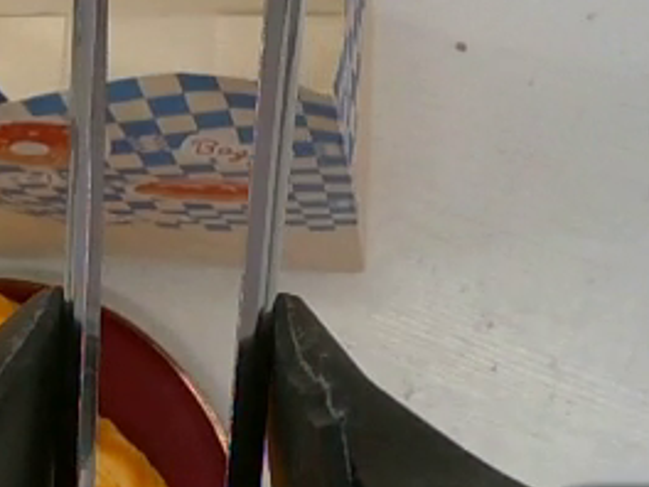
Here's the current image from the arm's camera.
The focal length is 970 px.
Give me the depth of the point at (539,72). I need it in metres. ~0.556 metres.
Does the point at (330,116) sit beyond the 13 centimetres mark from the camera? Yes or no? Yes.
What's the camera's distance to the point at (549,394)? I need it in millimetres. ~525 millimetres.
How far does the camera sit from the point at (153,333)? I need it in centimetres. ~54.3 centimetres.
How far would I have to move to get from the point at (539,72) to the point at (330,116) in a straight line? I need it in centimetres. ~29.7 centimetres.
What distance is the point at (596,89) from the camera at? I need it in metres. ~0.552 metres.
